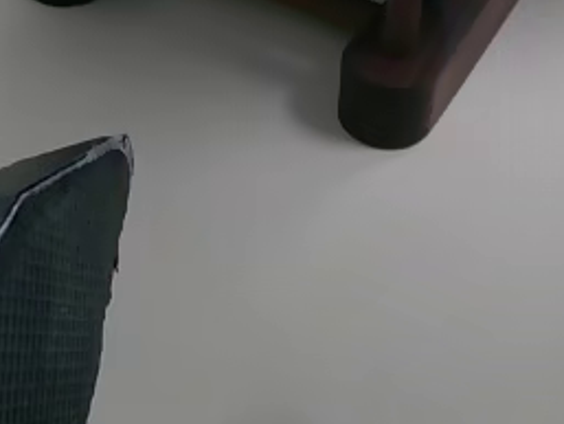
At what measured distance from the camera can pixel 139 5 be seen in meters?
0.243

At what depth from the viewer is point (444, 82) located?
0.206 meters

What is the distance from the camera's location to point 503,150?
0.685 ft

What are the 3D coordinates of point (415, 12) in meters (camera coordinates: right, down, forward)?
(0.031, -0.046, 0.193)

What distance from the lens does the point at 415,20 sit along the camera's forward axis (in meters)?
0.195

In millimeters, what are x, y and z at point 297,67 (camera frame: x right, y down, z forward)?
(4, -39, 227)

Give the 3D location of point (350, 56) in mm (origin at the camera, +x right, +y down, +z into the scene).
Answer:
(16, -37, 203)

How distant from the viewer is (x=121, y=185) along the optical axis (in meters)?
0.104

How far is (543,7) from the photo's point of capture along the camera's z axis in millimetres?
245

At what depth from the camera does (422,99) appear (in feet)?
0.651

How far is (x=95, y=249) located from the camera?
9.4 centimetres

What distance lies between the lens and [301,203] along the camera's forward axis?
197mm
